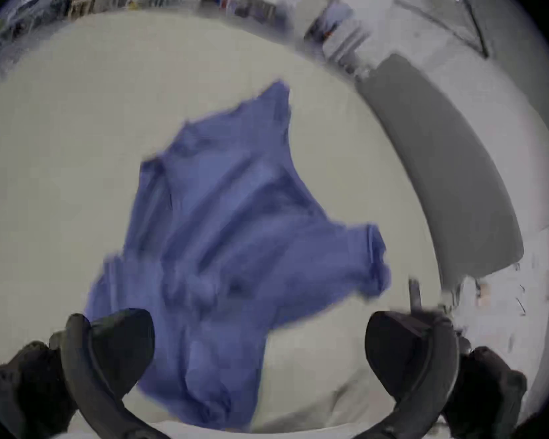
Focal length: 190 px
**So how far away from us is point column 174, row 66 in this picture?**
about 32.3 centimeters

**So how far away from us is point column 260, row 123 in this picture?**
about 38.3 centimeters

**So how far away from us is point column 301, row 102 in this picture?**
about 54.8 centimeters

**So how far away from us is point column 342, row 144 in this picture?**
about 57.2 centimeters

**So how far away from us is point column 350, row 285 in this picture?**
about 33.4 centimeters

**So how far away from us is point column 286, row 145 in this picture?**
about 39.3 centimeters

